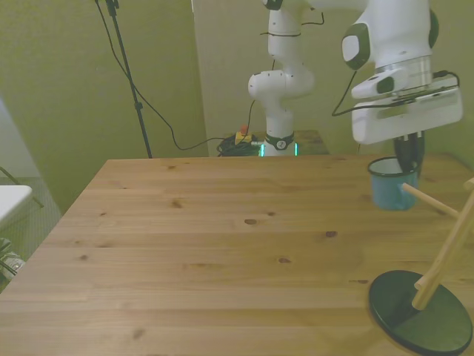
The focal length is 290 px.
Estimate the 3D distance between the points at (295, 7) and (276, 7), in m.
0.059
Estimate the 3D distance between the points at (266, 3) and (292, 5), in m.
0.075
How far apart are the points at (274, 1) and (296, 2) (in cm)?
6.6
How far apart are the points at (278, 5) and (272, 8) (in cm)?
2.2
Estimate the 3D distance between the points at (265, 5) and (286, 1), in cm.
6.3
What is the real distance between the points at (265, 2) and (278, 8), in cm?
4.2
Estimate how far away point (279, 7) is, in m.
0.842
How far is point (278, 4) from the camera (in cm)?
82.8
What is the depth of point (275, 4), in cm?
82.7
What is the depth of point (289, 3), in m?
0.832
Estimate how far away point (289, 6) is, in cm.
84.4
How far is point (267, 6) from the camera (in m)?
0.843
